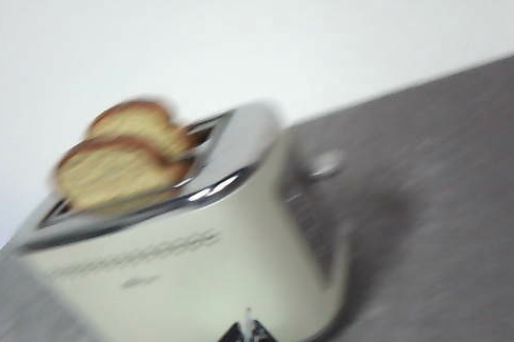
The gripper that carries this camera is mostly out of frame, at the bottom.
the bread at column 112, row 169 left-right relation to gripper: left
the toaster at column 175, row 265 left-right relation to gripper: left
viewer distance to the bread at column 112, row 169: 36 centimetres
tool tip to the toaster at column 175, row 265 along axis: 21 centimetres
